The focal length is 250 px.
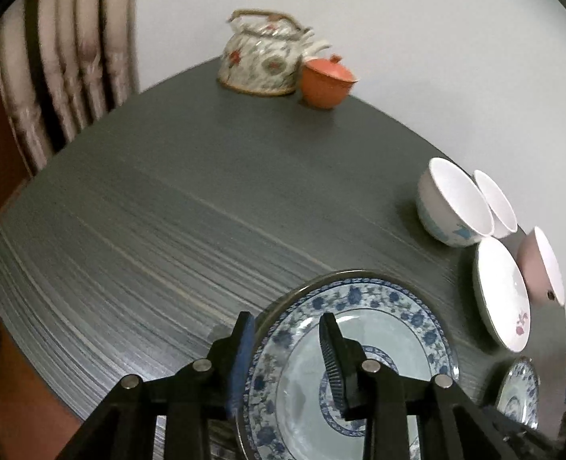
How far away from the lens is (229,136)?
0.26 m

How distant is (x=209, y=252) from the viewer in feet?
0.60

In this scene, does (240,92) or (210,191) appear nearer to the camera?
(210,191)

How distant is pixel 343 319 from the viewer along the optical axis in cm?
17.0

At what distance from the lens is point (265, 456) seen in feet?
0.33

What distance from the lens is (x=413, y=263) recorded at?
23.2cm

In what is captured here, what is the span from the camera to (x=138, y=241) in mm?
173

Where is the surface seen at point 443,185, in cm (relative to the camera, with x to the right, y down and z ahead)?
(21.1, -6.4, 27.3)

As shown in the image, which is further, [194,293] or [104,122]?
[104,122]

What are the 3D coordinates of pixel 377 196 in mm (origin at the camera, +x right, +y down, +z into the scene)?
(109, -40, 271)

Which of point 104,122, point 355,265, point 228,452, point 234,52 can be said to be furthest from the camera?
point 234,52

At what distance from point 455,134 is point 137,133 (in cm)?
53.6

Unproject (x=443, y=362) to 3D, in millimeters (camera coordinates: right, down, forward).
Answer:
(145, 115, 162)

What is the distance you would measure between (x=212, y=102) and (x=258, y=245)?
9.05 inches

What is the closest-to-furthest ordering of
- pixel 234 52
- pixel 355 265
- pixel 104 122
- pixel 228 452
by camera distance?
pixel 228 452
pixel 355 265
pixel 104 122
pixel 234 52

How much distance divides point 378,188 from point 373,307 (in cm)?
15.8

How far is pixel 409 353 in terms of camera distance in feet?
0.55

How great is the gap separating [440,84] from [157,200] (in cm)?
48.6

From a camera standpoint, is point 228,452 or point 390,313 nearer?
point 228,452

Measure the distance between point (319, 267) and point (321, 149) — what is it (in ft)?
0.53

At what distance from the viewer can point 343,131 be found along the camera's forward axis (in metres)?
0.33

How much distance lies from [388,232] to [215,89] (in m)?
0.31

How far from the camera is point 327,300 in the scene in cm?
17.0
